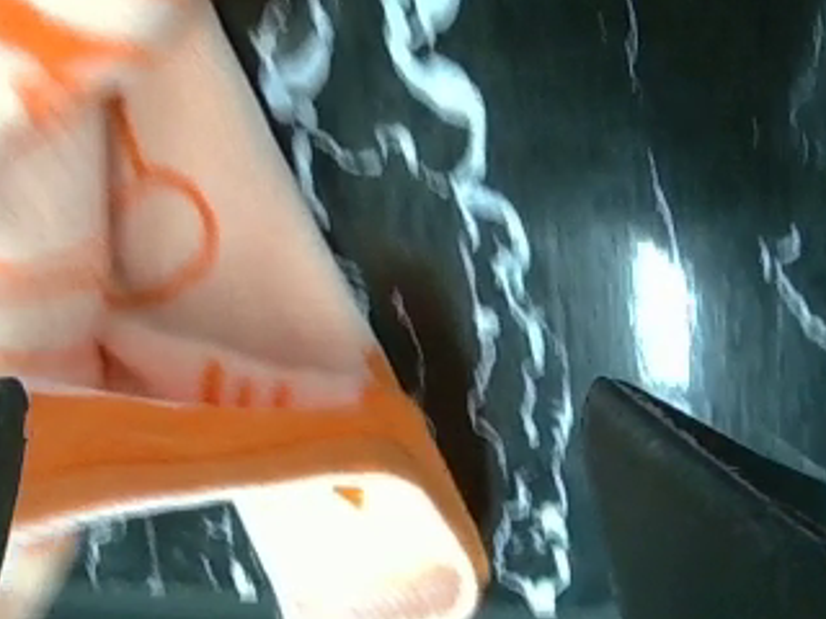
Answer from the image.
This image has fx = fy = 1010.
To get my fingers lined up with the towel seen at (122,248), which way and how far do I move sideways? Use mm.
left 56 mm

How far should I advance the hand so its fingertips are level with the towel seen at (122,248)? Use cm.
12.6 cm

